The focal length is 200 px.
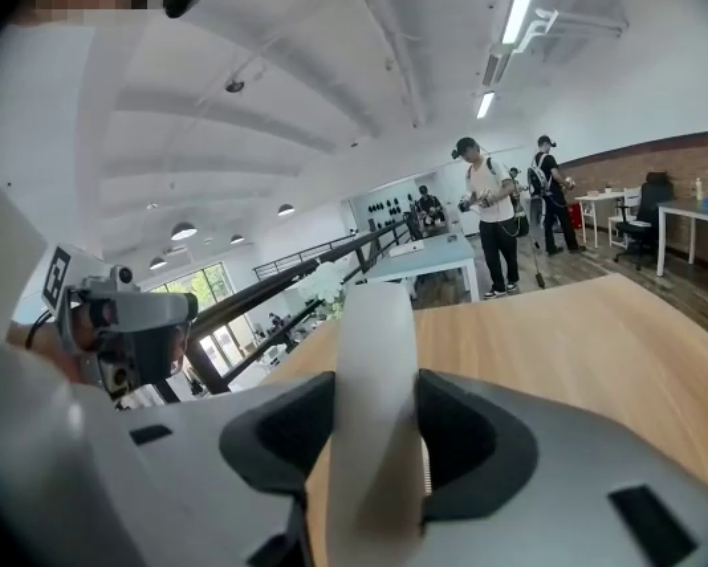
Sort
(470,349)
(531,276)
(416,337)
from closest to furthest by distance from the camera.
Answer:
1. (470,349)
2. (416,337)
3. (531,276)

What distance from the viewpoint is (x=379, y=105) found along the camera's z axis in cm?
351.9

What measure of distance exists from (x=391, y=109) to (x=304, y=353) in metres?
5.356

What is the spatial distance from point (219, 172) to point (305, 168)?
2.707 metres

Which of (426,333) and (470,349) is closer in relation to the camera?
(470,349)

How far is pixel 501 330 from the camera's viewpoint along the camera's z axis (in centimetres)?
43.2

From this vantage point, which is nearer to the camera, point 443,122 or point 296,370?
point 296,370

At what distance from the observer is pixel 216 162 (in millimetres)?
3902

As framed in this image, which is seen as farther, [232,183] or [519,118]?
[232,183]

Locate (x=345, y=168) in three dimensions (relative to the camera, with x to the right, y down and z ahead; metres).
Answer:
(-0.320, -3.499, 5.642)

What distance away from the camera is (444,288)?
257.7cm

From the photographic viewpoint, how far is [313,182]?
20.088 feet

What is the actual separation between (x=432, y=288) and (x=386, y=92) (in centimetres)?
394.7

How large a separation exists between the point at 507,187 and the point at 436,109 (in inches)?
163.21

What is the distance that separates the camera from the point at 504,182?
4.543ft

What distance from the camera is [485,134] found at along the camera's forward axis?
3.762 metres

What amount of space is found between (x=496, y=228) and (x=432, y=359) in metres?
2.010

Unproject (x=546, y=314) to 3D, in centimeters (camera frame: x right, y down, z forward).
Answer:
(51.3, 8.9, 39.5)

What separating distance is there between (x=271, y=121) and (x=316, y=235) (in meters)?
3.758

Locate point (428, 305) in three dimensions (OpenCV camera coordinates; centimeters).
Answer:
(90.1, 27.0, 230.9)

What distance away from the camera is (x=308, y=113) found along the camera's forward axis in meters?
3.416

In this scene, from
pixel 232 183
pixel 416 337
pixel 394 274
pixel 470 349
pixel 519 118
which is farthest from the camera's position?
pixel 232 183

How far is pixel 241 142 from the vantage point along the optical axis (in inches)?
142.22
